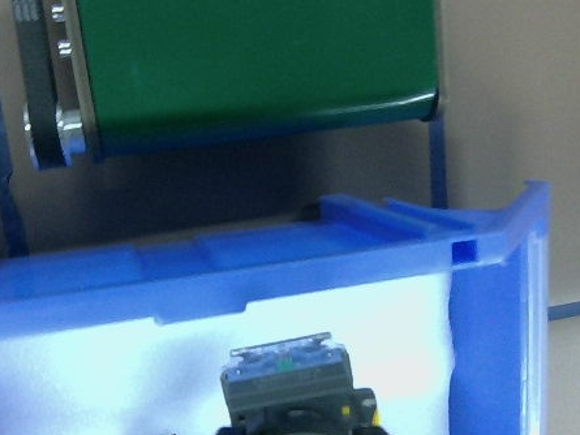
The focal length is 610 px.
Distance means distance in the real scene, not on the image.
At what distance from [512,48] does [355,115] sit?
14.5cm

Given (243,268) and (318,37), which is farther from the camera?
(318,37)

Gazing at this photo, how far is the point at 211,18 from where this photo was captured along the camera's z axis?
24.5cm

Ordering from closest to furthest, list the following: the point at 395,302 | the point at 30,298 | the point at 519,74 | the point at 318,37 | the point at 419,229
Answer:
the point at 30,298 < the point at 419,229 < the point at 318,37 < the point at 395,302 < the point at 519,74

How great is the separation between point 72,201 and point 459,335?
8.67 inches

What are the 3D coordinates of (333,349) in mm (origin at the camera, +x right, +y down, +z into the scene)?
(13, 40, 184)

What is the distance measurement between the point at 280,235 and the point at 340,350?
12.8 centimetres

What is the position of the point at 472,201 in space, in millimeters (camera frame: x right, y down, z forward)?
(109, -10, 370)

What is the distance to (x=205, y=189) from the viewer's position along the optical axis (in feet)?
1.063

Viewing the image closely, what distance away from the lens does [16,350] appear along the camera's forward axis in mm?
283

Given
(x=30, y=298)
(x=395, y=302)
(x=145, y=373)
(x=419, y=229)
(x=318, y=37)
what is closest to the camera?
(x=30, y=298)

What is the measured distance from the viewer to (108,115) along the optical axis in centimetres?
23.9

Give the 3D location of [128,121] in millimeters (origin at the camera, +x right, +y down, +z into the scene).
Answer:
(-65, -38, 242)

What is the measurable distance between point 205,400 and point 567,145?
26.4 cm

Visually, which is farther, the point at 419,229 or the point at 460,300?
the point at 460,300

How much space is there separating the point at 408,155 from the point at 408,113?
7.7cm

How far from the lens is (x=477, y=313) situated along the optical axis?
32.3cm

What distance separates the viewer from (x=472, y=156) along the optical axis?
0.365 meters

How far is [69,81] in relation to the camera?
0.785ft

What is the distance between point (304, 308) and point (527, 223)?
119 mm

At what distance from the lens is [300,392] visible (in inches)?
6.75

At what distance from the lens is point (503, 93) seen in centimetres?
36.5

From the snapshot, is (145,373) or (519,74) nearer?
(145,373)
